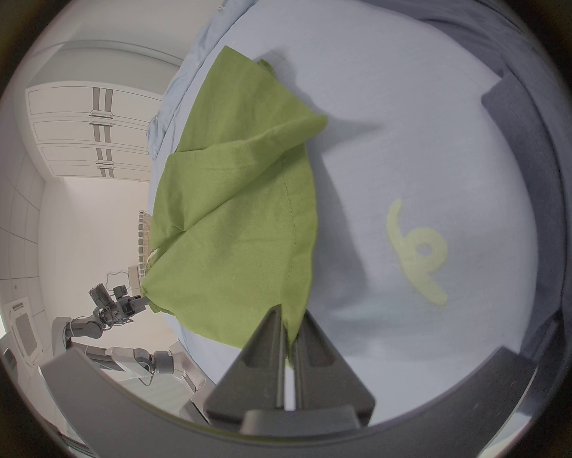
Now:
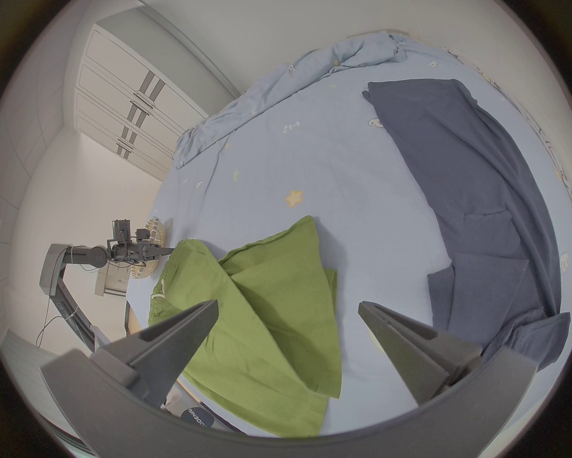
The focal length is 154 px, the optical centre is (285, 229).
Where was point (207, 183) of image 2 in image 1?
[170, 152]
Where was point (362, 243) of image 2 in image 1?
[333, 94]
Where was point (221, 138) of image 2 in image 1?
[177, 107]
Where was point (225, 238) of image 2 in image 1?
hidden
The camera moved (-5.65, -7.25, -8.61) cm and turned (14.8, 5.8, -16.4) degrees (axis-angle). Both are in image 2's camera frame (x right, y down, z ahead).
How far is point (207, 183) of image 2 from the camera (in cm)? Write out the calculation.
Match in image 1: (170, 152)
Lens distortion: too large to triangulate
Depth: about 49.1 cm
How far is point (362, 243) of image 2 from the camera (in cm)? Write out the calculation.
Match in image 1: (333, 94)
Lens distortion: too large to triangulate
Depth: about 18.6 cm
